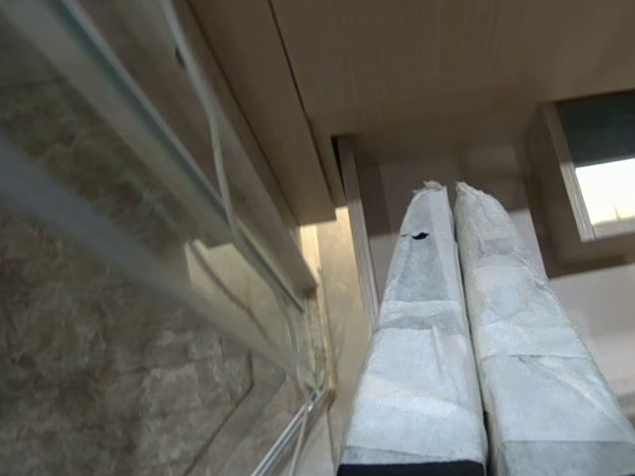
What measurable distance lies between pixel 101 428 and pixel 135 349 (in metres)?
0.13

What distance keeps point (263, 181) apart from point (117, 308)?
1.776ft

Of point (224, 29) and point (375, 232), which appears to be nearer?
point (224, 29)

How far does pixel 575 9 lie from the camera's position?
480 millimetres

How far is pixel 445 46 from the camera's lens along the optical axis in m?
0.51

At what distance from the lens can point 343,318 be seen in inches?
40.57

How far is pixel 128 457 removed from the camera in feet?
3.14

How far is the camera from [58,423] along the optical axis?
0.99 metres

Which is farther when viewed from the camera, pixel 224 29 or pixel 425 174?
pixel 425 174

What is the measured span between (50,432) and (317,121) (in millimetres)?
702

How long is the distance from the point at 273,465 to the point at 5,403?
447 millimetres

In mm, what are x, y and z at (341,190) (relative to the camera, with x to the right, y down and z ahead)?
(29, -62, 780)

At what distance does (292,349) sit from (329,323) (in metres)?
0.22

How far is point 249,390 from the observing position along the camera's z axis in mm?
979

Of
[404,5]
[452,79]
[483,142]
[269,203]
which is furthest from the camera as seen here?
[483,142]

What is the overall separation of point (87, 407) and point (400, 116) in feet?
2.31

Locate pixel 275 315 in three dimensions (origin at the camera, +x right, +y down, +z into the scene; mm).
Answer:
(-52, 94, 739)

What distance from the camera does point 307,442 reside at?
95.4 centimetres

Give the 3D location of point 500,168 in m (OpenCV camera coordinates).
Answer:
(0.249, -0.096, 0.798)

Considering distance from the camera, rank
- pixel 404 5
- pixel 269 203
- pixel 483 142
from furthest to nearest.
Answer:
pixel 483 142 > pixel 269 203 > pixel 404 5

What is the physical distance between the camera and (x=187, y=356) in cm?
101.0

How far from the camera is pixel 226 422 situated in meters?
0.96
